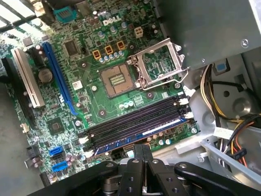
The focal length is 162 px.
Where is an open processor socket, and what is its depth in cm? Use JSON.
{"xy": [118, 79], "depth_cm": 23.5}
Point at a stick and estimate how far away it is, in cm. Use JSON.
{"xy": [138, 135], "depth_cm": 21.9}
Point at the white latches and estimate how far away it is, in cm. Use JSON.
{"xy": [184, 101], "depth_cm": 22.0}
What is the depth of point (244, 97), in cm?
25.0
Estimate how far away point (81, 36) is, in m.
0.233
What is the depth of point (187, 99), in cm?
23.3
